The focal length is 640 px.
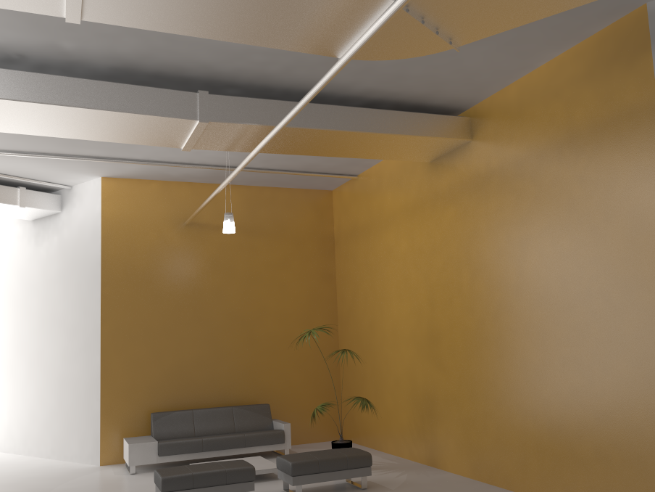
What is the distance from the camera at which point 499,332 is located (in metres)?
7.31

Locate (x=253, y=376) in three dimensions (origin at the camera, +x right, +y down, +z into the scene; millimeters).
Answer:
(-1256, 2201, 10841)

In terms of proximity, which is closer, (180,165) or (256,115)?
(256,115)

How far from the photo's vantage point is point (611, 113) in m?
5.89

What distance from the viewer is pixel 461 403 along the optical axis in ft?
26.2

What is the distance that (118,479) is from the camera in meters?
8.66

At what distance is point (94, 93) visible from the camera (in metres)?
6.24

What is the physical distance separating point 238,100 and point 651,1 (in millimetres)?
3968

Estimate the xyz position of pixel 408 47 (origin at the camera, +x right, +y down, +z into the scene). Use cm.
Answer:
(67, -164, 536)

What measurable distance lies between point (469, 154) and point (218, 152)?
3637mm

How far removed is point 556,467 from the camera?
6.42 meters

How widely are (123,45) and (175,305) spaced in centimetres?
539

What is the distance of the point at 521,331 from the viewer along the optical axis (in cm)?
696

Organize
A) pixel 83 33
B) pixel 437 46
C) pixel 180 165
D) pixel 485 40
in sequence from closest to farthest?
pixel 437 46
pixel 83 33
pixel 485 40
pixel 180 165

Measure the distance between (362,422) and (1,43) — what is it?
7543mm

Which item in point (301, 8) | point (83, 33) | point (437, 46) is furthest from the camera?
point (83, 33)

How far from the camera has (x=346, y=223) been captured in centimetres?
1132

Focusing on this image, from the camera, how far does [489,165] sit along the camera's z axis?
7.56 m

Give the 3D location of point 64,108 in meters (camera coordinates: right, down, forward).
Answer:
(-2.51, -1.31, 6.18)

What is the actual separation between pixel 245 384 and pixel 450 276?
4.33 metres

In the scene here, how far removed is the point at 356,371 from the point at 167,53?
6418 mm

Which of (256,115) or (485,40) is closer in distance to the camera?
(485,40)

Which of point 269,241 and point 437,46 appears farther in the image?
point 269,241
